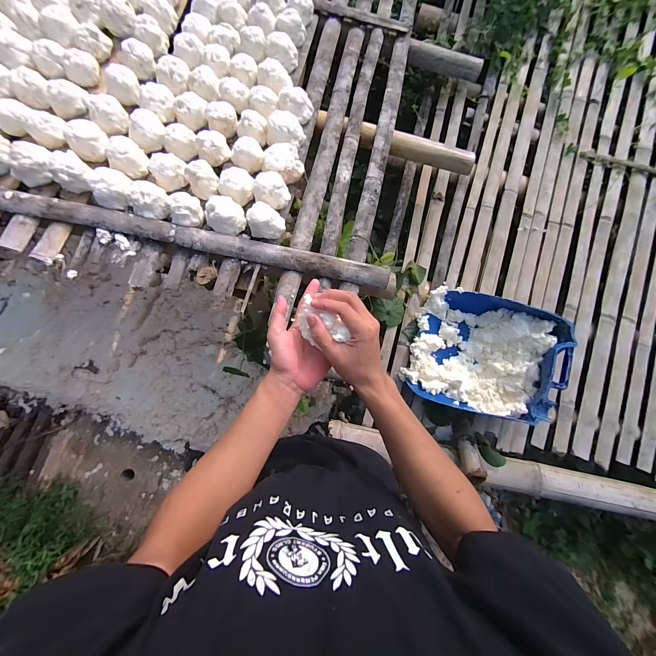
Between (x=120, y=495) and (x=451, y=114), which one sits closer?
(x=451, y=114)

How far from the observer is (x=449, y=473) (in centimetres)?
37.9

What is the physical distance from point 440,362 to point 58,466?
1475 millimetres

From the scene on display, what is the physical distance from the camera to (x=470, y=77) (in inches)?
34.39

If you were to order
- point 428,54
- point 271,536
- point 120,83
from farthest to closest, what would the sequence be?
1. point 428,54
2. point 120,83
3. point 271,536

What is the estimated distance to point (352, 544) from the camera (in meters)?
0.266

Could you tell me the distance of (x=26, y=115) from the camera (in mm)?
602

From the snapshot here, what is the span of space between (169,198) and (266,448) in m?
0.528

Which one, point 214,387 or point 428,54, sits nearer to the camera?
point 428,54

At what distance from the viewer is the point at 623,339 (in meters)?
0.826

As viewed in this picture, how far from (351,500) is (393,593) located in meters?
0.123

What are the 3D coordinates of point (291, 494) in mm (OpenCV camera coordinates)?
(-38, 177, 319)

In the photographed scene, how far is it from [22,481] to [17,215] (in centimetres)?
110.6

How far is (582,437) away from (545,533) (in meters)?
0.744

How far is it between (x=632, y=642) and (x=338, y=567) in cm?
181.1

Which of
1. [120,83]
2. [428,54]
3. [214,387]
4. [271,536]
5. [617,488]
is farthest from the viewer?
[214,387]

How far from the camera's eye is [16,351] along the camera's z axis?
1.210m

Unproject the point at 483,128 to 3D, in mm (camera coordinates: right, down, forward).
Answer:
(481, -619, 927)

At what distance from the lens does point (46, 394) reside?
1206 millimetres

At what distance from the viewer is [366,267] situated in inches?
24.99

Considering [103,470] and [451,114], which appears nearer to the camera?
[451,114]

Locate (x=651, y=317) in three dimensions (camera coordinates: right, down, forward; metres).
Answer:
(0.896, -0.029, 0.826)

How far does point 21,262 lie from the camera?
1.158m
